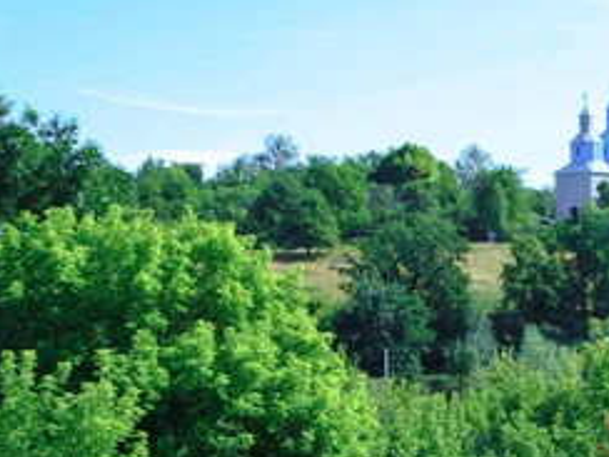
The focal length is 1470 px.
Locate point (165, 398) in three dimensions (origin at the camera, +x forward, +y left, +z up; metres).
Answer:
(29.71, 2.73, -3.38)

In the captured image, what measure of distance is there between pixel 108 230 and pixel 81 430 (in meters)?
9.20

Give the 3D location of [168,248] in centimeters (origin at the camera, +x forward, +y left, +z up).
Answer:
(3085, 279, -41)

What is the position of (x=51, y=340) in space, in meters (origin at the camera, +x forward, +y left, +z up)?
(30.24, 5.05, -2.26)

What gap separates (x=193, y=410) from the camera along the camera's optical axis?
29.8 m

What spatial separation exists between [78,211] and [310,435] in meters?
8.99

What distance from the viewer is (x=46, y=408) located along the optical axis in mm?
22607

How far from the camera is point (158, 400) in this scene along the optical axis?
2943cm

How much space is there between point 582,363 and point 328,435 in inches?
749

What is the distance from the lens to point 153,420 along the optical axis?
2984cm

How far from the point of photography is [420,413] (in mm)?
53135

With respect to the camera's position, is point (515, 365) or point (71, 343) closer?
point (71, 343)

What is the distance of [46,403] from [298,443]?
9.07 metres

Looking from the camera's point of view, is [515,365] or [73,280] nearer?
[73,280]

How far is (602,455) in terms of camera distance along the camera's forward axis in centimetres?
2594

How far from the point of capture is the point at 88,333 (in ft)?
98.2

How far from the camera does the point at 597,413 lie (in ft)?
102

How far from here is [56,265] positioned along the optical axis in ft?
98.3

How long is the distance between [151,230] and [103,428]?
9.02m

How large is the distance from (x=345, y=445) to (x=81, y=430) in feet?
34.3
